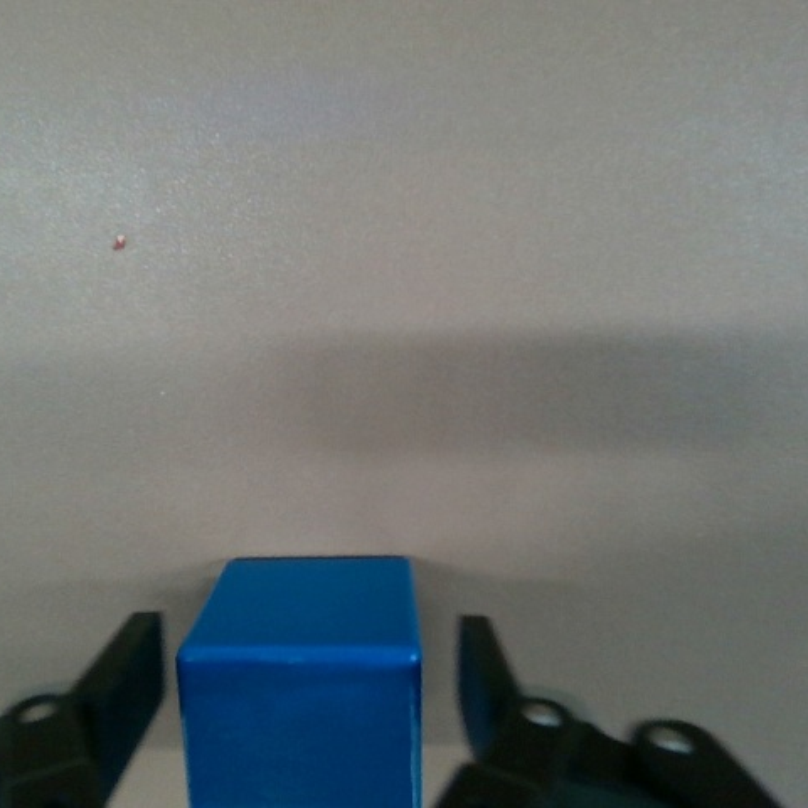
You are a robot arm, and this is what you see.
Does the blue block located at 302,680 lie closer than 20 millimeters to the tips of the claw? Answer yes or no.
No.

